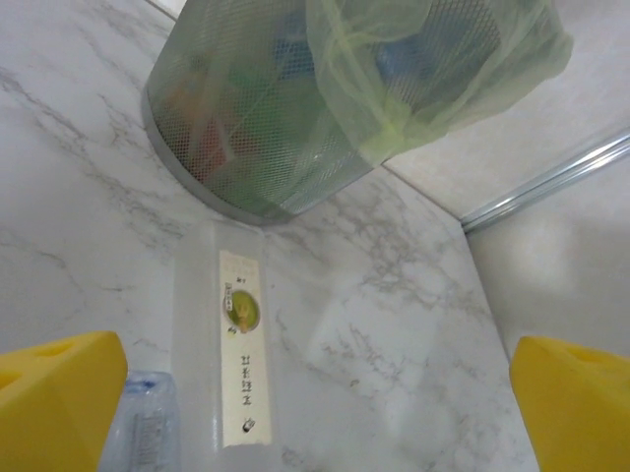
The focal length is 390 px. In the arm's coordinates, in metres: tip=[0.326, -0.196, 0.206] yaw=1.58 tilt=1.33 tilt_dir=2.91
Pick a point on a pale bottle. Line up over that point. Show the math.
Pale bottle: at (241, 365)
Where the gripper would land: (66, 460)
Offset right in the picture ≈ 0.062 m
Offset up in the picture ≈ 0.053 m
Picture right, in the arm's axes = (cos(yaw), sin(yaw)) = (cos(1.58), sin(1.58)) = (-0.009, 1.000)
Picture up, in the arm's axes = (-sin(yaw), cos(yaw)) = (-1.000, -0.009)
Move = offset right × picture right + offset up × picture up = 0.062 × (-0.009, 1.000) + 0.053 × (-1.000, -0.009) = (-0.054, 0.062) m
New position = tip + move = (0.326, -0.196) + (-0.054, 0.062) = (0.272, -0.134) m
Length of the move = √((-0.054)² + 0.062²) = 0.082 m
Lined up to begin with (within 0.02 m)? 0.082 ≥ 0.02, so no
